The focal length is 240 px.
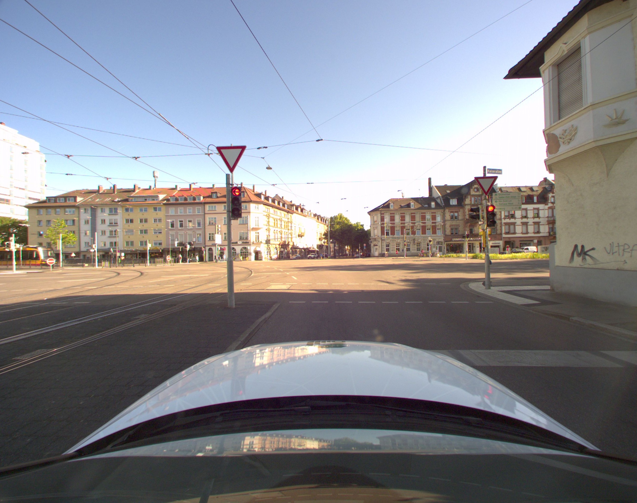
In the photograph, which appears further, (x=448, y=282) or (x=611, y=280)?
(x=448, y=282)

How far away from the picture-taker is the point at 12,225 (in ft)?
215

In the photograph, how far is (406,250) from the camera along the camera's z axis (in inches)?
2254

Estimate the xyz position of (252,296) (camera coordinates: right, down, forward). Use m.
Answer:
(-2.31, 1.50, 7.85)

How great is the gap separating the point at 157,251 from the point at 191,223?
10129 millimetres

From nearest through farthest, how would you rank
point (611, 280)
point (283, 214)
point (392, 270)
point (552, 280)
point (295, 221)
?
point (611, 280), point (552, 280), point (392, 270), point (283, 214), point (295, 221)

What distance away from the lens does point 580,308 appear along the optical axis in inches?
221

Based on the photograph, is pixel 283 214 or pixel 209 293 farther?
pixel 283 214

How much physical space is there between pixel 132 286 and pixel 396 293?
11731mm

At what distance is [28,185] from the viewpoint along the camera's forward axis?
79.0 metres

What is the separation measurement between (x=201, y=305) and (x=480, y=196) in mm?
69190

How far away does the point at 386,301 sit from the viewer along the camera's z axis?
7.11m

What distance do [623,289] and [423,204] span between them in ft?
188

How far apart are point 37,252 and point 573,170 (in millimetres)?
59831

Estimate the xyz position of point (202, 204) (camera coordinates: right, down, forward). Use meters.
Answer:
(-29.29, -11.01, 58.05)

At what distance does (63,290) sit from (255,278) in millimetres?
8056

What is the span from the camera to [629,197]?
18.7 feet

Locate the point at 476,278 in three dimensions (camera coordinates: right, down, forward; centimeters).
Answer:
(796, 143, 1239)

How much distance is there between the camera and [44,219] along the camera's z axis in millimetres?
58894

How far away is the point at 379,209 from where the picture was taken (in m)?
56.9

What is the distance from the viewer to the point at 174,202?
191 ft

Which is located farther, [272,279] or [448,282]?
[272,279]

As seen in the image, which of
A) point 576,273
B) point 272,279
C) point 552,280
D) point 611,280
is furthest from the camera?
point 272,279
